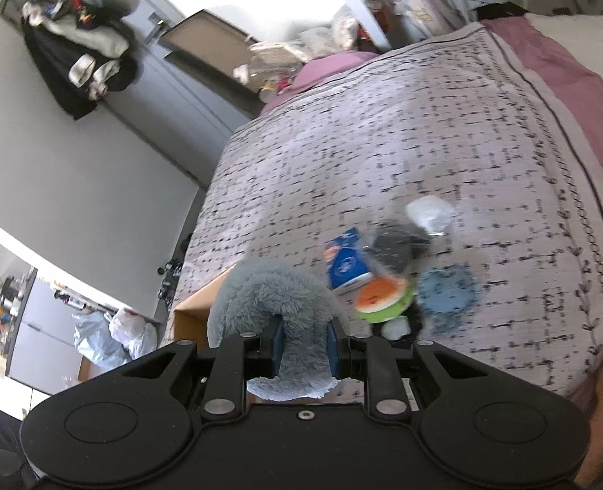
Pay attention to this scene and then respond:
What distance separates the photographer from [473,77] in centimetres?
37.2

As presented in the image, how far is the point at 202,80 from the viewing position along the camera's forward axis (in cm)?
78.3

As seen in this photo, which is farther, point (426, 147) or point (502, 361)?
point (426, 147)

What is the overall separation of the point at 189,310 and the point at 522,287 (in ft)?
1.332

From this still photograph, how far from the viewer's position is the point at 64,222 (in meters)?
1.030

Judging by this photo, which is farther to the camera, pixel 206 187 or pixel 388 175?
pixel 206 187

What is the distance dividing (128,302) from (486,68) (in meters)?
1.609

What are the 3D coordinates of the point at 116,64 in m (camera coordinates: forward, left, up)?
(0.912, 0.815, 0.801)

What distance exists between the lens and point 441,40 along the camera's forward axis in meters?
0.464

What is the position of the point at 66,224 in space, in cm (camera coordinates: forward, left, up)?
(104.1, 109.8, 10.4)

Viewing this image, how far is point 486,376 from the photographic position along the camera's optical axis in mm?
59

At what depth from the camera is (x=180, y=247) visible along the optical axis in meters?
1.548

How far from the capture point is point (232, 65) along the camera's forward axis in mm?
842

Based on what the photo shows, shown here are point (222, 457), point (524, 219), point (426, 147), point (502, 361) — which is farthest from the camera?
point (426, 147)

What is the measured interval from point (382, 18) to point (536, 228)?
761 millimetres

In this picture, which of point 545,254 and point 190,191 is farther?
point 190,191

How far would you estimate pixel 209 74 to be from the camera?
779mm

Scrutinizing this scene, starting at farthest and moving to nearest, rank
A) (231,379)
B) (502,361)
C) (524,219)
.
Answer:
(524,219), (502,361), (231,379)

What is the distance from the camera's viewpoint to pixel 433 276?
257mm

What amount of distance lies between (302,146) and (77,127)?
53.66 inches

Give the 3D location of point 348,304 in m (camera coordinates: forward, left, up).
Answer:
(0.324, -0.053, -0.067)

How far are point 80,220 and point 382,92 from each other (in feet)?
4.503

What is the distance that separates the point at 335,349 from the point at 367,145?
391 millimetres
